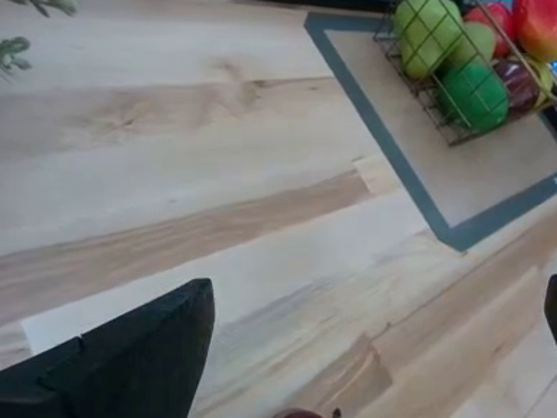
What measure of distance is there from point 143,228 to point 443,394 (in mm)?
243

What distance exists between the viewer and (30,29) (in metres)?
0.32

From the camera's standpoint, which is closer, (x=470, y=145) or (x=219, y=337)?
(x=219, y=337)

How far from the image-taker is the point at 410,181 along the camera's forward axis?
0.44 metres

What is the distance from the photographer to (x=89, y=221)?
277 mm

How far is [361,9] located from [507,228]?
1.031ft

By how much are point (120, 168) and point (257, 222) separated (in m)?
0.09

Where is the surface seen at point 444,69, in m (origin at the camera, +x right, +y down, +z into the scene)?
(0.186, -0.157, 0.502)

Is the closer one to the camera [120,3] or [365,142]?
[120,3]

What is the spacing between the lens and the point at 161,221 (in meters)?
0.30

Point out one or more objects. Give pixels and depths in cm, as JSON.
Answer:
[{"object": "basket", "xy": [477, 55], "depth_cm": 44.9}]

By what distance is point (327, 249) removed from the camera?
34.9cm

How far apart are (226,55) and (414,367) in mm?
295

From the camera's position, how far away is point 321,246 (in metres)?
0.35

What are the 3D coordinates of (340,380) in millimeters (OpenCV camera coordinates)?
(41, 112, 299)

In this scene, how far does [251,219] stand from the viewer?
331 millimetres

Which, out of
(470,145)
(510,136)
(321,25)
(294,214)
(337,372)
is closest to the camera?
(337,372)

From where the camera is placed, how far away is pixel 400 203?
41.7 centimetres
